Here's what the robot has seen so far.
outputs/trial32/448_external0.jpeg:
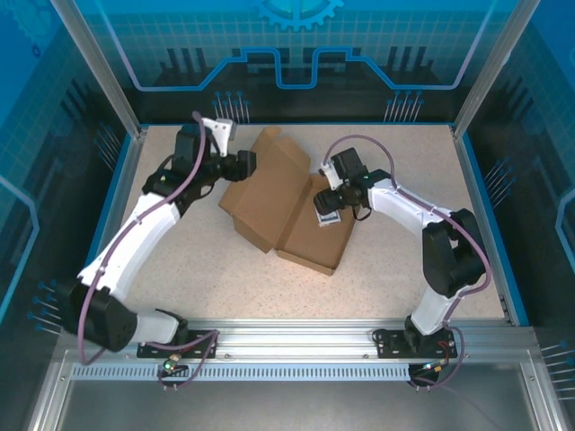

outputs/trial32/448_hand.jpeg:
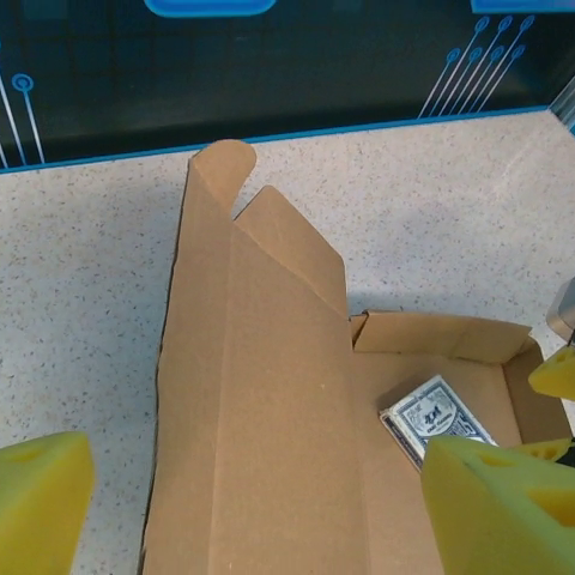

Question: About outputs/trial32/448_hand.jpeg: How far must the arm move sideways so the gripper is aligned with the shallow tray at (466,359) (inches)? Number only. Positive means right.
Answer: +7.9

